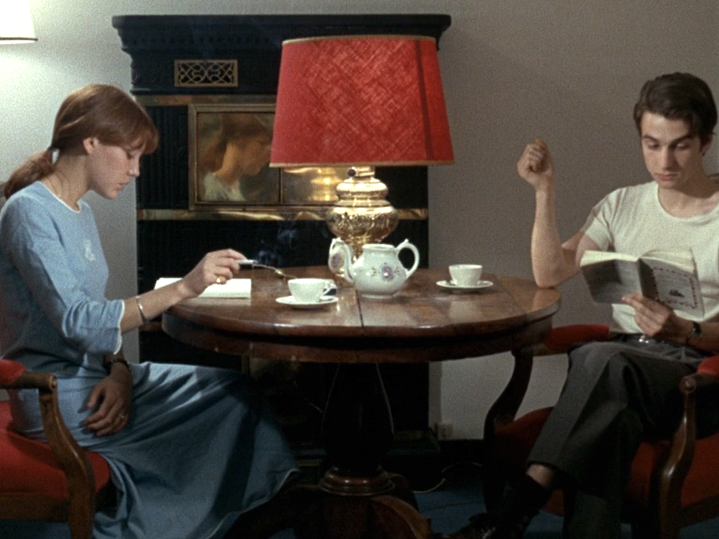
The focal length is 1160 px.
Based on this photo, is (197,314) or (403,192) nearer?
(197,314)

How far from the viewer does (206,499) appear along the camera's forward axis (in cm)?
251

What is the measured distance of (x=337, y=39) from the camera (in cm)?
273

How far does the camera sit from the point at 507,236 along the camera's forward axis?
3872 millimetres

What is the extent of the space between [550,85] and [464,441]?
123cm

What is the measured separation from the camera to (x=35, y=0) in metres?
3.68

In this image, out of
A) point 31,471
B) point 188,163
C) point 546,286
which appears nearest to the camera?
point 31,471

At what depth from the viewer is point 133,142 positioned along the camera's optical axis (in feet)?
8.45

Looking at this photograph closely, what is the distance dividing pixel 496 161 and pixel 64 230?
1.76 meters

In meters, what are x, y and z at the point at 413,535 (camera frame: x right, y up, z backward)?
(0.13, -0.61, -2.68)

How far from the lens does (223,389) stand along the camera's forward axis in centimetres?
267

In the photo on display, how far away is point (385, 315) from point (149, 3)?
67.6 inches

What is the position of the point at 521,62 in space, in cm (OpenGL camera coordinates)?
(53, 68, -379)

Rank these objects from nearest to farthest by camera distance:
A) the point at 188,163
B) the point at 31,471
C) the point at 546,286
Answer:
1. the point at 31,471
2. the point at 546,286
3. the point at 188,163

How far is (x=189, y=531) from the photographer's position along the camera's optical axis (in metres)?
2.45

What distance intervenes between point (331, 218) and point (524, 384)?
0.64m

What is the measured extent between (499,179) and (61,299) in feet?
6.04

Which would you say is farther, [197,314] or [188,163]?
[188,163]

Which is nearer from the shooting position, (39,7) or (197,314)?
(197,314)

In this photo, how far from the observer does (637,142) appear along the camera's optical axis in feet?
12.7

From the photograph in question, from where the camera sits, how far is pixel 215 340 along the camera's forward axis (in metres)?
2.40

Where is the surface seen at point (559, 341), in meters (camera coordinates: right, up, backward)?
(0.49, -0.18, -2.85)

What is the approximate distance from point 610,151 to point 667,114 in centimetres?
114
